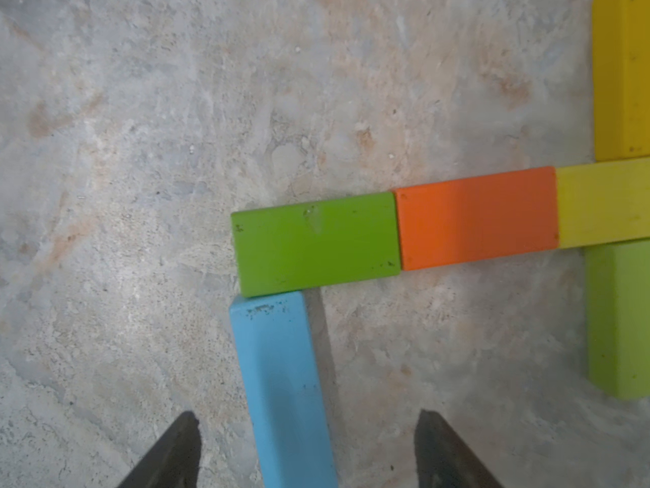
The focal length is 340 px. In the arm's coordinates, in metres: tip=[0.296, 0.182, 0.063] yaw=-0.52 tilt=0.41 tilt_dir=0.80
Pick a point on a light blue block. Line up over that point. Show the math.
Light blue block: at (269, 320)
Where the gripper would land: (298, 365)
Error right in the picture ~ -0.011 m
Error up in the picture ~ 0.017 m
Picture right, in the arm's axes = (cos(yaw), sin(yaw)) = (cos(-0.52), sin(-0.52)) = (0.868, -0.497)
Picture up, in the arm's axes = (-sin(yaw), cos(yaw)) = (0.497, 0.868)
Move = error right * picture right + error up * picture up = -0.011 * (0.868, -0.497) + 0.017 * (0.497, 0.868) = (-0.001, 0.020) m
New position = tip + move = (0.296, 0.182) + (-0.001, 0.020) = (0.295, 0.202) m
Distance to move = sqrt((-0.001)**2 + 0.020**2) = 0.02002 m
Lined up already (within 0.02 m)? 0.02002 >= 0.02, so no
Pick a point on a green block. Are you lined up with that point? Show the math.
Green block: at (329, 242)
Where the gripper would land: (298, 365)
Error right in the picture ~ 0.011 m
Error up in the picture ~ 0.045 m
Picture right, in the arm's axes = (cos(yaw), sin(yaw)) = (cos(-0.52), sin(-0.52)) = (0.868, -0.497)
Picture up, in the arm's axes = (-sin(yaw), cos(yaw)) = (0.497, 0.868)
Move = error right * picture right + error up * picture up = 0.011 * (0.868, -0.497) + 0.045 * (0.497, 0.868) = (0.032, 0.034) m
New position = tip + move = (0.296, 0.182) + (0.032, 0.034) = (0.328, 0.216) m
Distance to move = sqrt(0.032**2 + 0.034**2) = 0.047 m
Lined up (within 0.02 m)? 0.047 >= 0.02, so no
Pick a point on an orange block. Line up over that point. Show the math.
Orange block: at (485, 217)
Where the gripper would land: (298, 365)
Error right in the picture ~ 0.072 m
Error up in the picture ~ 0.054 m
Picture right, in the arm's axes = (cos(yaw), sin(yaw)) = (cos(-0.52), sin(-0.52)) = (0.868, -0.497)
Picture up, in the arm's axes = (-sin(yaw), cos(yaw)) = (0.497, 0.868)
Move = error right * picture right + error up * picture up = 0.072 * (0.868, -0.497) + 0.054 * (0.497, 0.868) = (0.089, 0.011) m
New position = tip + move = (0.296, 0.182) + (0.089, 0.011) = (0.385, 0.193) m
Distance to move = sqrt(0.089**2 + 0.011**2) = 0.090 m
Lined up already (within 0.02 m)? 0.090 >= 0.02, so no
